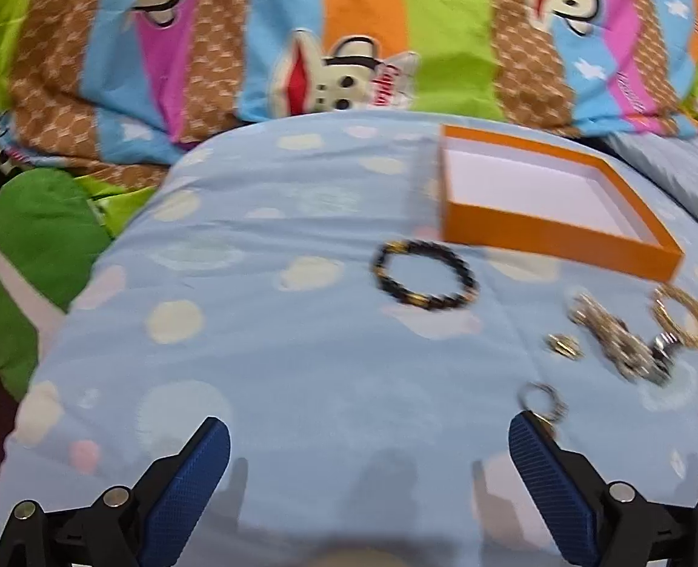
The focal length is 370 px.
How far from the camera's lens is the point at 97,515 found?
0.183 ft

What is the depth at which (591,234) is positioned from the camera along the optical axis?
0.745ft

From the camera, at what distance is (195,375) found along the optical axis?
174 millimetres

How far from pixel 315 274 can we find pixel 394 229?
2.94 inches

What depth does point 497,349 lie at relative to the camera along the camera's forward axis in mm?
187

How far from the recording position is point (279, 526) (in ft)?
0.396

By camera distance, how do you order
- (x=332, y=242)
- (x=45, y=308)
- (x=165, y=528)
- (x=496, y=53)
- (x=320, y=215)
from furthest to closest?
(x=496, y=53), (x=45, y=308), (x=320, y=215), (x=332, y=242), (x=165, y=528)

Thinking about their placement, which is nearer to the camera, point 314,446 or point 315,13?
point 314,446

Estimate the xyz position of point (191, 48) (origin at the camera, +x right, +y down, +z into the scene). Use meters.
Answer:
(-0.261, -0.392, 0.488)

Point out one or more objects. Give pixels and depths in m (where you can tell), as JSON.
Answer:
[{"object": "black bead bracelet", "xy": [418, 301]}, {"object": "hoop earring", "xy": [541, 399]}, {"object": "green pillow", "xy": [33, 257]}, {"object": "empty orange box", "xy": [548, 234], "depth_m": 0.236}]

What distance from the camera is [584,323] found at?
0.653 feet

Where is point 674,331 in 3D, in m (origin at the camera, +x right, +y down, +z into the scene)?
(0.227, 0.028, 0.186)

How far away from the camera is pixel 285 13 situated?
1.425 ft

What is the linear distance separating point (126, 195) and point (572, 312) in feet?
1.792

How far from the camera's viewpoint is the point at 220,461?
0.331 feet

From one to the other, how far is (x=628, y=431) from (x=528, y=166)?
33.0 centimetres

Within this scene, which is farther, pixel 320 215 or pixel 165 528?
pixel 320 215

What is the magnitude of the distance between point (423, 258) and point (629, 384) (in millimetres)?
156
